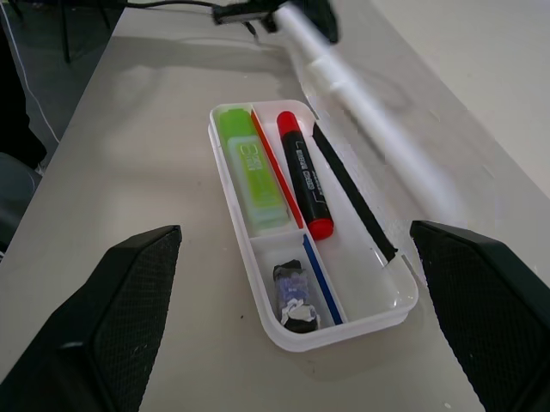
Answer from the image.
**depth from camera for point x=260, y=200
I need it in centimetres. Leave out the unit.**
21.9

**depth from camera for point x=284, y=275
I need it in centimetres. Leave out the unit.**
18.4

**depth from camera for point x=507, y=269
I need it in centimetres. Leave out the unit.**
6.6

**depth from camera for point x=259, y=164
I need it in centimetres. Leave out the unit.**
23.8

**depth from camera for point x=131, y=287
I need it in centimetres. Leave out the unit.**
6.7

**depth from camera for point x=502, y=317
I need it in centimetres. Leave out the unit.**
6.4

